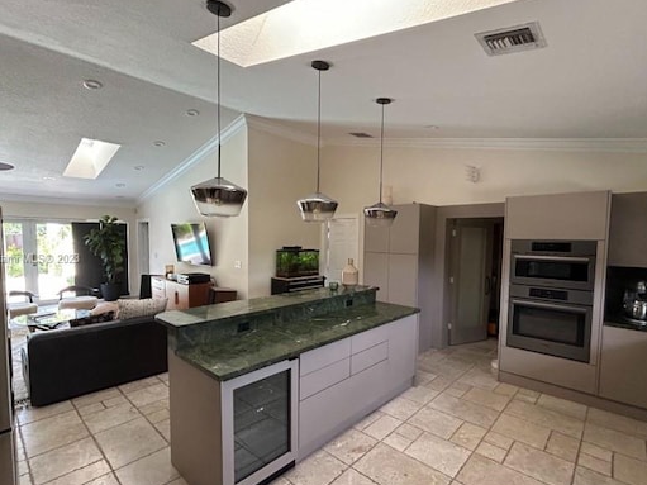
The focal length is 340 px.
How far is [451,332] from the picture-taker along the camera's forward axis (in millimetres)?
5058

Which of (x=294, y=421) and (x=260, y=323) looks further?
(x=260, y=323)

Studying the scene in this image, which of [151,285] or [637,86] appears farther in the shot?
[151,285]

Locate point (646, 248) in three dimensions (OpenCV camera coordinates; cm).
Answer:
(302, 7, 324)

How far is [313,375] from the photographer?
2458 millimetres

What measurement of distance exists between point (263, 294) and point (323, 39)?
147 inches

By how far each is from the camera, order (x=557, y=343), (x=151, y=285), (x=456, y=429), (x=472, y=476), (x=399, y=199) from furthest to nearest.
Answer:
(x=151, y=285), (x=399, y=199), (x=557, y=343), (x=456, y=429), (x=472, y=476)

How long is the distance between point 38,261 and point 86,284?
1115mm

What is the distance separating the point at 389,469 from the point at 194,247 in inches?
198

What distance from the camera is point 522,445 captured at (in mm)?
2705

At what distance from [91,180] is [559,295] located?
787 centimetres

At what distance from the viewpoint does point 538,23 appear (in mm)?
1889

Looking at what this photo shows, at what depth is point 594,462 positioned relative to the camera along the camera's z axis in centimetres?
250

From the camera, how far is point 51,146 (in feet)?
16.8

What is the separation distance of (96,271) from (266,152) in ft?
21.1

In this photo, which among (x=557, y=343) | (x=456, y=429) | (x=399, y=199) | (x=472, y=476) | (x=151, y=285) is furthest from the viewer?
(x=151, y=285)

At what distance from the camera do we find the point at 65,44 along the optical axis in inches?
115

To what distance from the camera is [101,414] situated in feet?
10.1

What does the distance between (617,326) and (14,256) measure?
10.6 metres

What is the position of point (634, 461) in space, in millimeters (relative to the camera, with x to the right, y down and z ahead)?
(2338, 1653, 2518)

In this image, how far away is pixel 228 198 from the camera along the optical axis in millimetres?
2215

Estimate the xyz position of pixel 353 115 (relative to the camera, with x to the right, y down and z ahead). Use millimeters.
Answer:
(351, -1471, 4107)

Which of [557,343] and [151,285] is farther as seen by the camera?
[151,285]
